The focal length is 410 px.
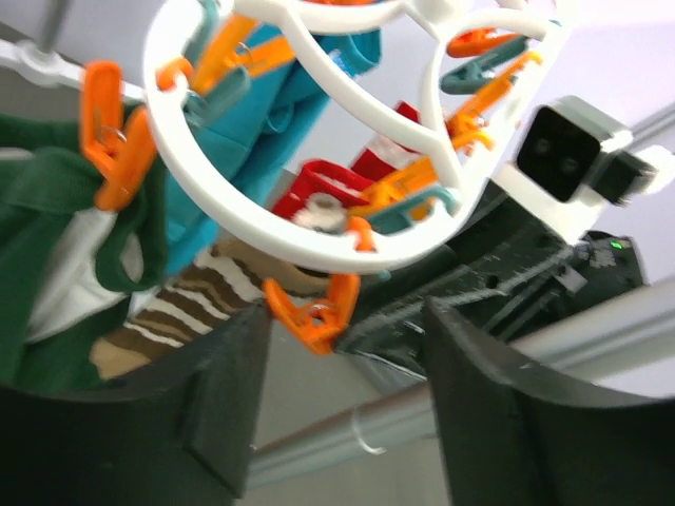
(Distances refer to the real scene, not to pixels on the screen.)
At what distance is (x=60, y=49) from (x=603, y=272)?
0.796 metres

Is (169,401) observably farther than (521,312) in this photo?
No

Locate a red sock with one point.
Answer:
(338, 185)

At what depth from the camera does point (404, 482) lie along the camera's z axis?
0.716 metres

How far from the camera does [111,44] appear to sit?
2.129 feet

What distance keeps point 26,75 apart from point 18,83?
0.019m

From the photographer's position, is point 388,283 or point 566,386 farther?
point 388,283

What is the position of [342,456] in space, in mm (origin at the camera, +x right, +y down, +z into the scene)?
(0, 100, 202)

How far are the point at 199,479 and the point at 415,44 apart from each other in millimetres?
770

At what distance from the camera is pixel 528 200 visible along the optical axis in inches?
8.78

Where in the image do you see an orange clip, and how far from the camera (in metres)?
(307, 317), 0.161 metres

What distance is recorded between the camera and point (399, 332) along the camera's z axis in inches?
7.39

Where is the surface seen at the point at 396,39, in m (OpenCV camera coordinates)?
(0.091, -0.368, 0.703)

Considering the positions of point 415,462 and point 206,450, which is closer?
point 206,450

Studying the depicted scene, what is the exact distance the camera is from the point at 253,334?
0.121 metres

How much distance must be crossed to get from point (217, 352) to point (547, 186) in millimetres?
196

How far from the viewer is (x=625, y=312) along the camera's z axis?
127 mm

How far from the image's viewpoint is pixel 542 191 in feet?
0.730

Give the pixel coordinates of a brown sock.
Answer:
[201, 306]

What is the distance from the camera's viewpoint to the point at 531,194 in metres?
0.224
